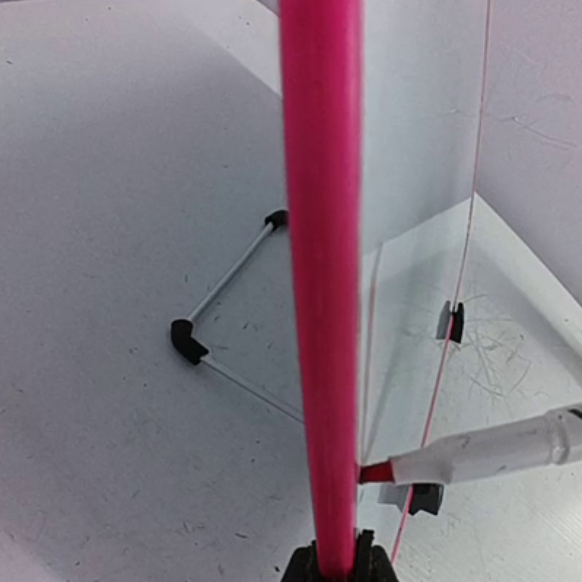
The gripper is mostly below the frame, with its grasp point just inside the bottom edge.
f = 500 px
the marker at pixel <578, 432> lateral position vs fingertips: 3.8 cm right
